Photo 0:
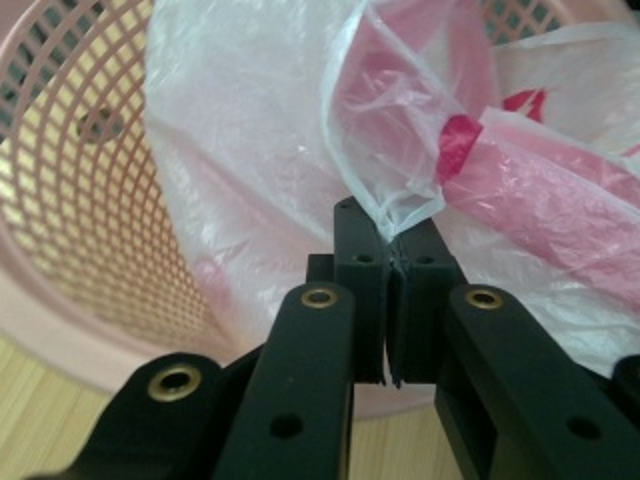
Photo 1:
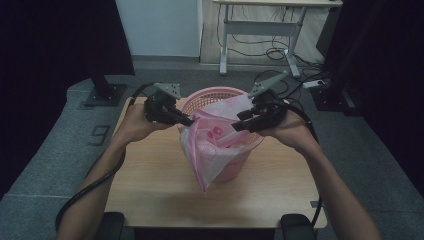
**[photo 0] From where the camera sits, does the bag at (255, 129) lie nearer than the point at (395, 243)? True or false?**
false

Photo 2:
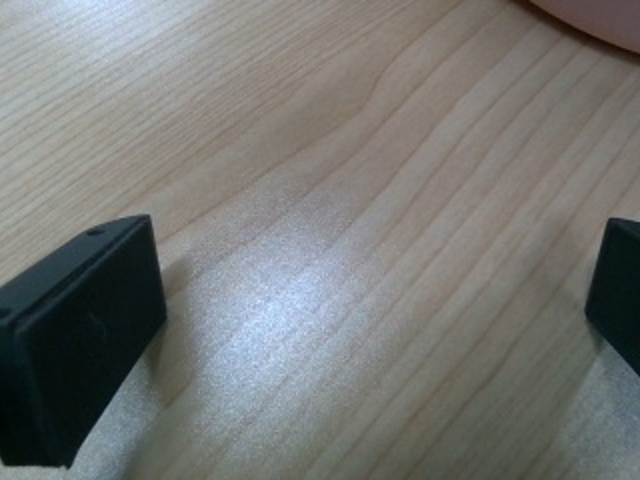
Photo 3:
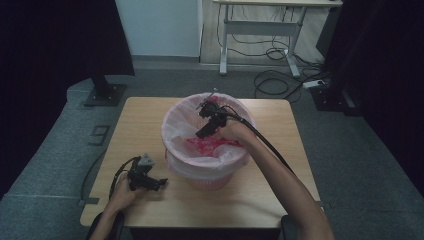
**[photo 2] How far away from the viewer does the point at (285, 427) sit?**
0.090 meters

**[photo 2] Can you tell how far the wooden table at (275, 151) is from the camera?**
0.116 meters

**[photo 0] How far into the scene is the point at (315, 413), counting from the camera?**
0.054 meters

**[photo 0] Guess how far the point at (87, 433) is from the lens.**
0.347 meters

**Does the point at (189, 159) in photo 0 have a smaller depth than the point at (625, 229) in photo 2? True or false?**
false

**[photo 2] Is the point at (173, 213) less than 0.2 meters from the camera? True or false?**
true

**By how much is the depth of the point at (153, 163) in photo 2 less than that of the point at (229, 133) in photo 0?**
0.060 meters

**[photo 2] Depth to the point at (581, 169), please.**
0.110 meters

